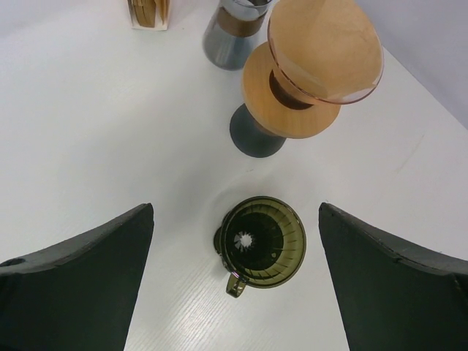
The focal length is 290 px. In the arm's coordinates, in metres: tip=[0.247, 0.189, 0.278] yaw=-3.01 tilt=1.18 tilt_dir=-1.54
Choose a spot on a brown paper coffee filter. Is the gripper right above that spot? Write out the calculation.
Brown paper coffee filter: at (324, 40)
Where the gripper would land: (195, 241)
Gap right in the picture ≈ 0.107 m
Gap up in the picture ≈ 0.186 m
Picture right, in the arm's axes = (cos(yaw), sin(yaw)) = (cos(-3.01), sin(-3.01)) = (-0.991, -0.131)
Picture up, in the arm's axes = (-sin(yaw), cos(yaw)) = (0.131, -0.991)
Move = gap right * picture right + gap up * picture up = 0.107 * (-0.991, -0.131) + 0.186 * (0.131, -0.991) = (-0.082, -0.198) m
Target = tip + move = (0.247, 0.189) + (-0.082, -0.198) = (0.165, -0.009) m
Length of the move = sqrt((-0.082)^2 + (-0.198)^2) = 0.214 m
Lined up (within 0.02 m)? 0.214 >= 0.02, so no
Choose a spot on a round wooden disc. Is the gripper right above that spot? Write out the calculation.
Round wooden disc: at (285, 122)
Where the gripper would land: (195, 241)
Gap right in the picture ≈ 0.080 m
Gap up in the picture ≈ 0.116 m
Picture right, in the arm's axes = (cos(yaw), sin(yaw)) = (cos(-3.01), sin(-3.01)) = (-0.991, -0.131)
Picture up, in the arm's axes = (-sin(yaw), cos(yaw)) = (0.131, -0.991)
Move = gap right * picture right + gap up * picture up = 0.080 * (-0.991, -0.131) + 0.116 * (0.131, -0.991) = (-0.064, -0.125) m
Target = tip + move = (0.247, 0.189) + (-0.064, -0.125) = (0.183, 0.064) m
Length of the move = sqrt((-0.064)^2 + (-0.125)^2) = 0.140 m
Lined up (within 0.02 m)? 0.140 >= 0.02, so no
